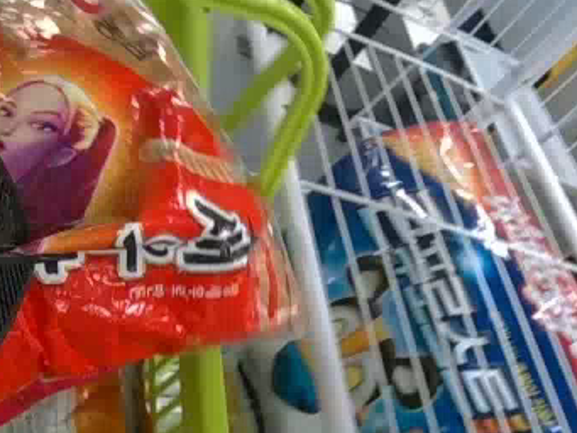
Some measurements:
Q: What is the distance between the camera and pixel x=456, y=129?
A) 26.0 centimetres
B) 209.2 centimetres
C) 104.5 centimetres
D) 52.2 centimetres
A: D) 52.2 centimetres
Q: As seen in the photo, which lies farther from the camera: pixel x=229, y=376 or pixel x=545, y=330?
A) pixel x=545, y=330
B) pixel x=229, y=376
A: B) pixel x=229, y=376
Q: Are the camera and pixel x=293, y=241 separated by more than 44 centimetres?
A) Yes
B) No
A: B) No
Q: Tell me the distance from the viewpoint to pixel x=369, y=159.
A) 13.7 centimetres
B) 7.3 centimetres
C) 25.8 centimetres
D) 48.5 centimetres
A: D) 48.5 centimetres
